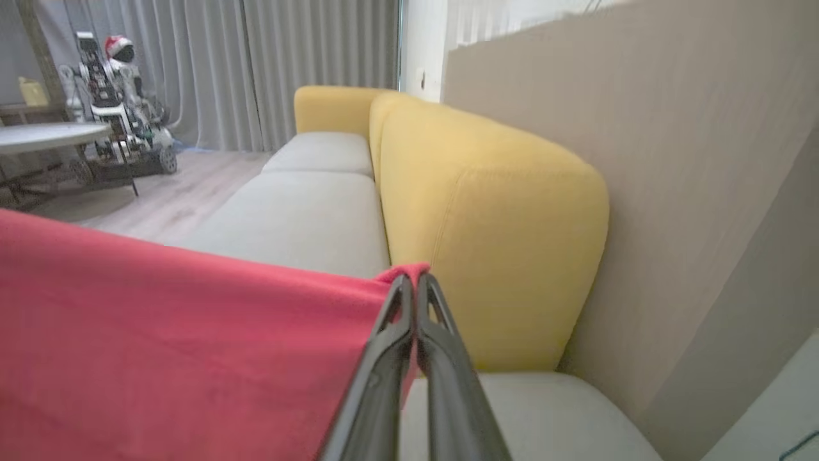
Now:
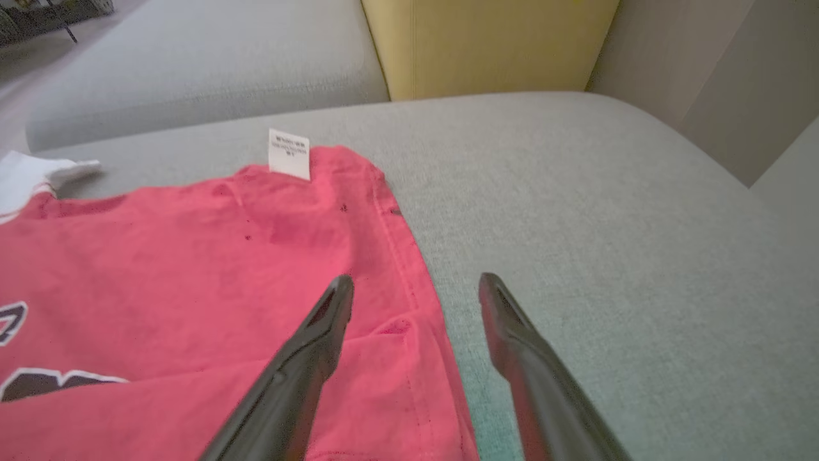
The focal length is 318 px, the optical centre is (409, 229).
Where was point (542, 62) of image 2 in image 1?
[534, 334]
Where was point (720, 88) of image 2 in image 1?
[682, 395]
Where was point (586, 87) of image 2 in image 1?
[573, 347]
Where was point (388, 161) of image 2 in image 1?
out of view
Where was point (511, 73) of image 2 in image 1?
[509, 340]
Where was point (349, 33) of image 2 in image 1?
[375, 261]
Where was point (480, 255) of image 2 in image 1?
out of view
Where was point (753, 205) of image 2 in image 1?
out of view
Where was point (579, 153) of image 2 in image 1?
out of view
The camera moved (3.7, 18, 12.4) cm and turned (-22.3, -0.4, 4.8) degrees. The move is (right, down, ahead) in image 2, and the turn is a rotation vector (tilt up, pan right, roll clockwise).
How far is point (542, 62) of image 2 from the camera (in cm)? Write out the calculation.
In image 1: (534, 334)
Lens distortion: small
With the camera's turn undone = (534, 334) rotated by (22.3, 0.4, -4.8) degrees = (534, 196)
Disparity in y = 196 - 62 = 134 px
Pixels from centre = 196 - 229 = -33 px
Depth = (focal length * move down - pixels from centre * move ahead) / disparity = (318 * 18 - (-33) * 12.4) / 134 = (5724 - (-409.2)) / 134 = 6133.2 / 134 = 45.8 cm
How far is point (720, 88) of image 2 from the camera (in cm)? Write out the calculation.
In image 1: (682, 395)
Lens distortion: too large to triangulate
Depth by eye ~ 34.4 cm
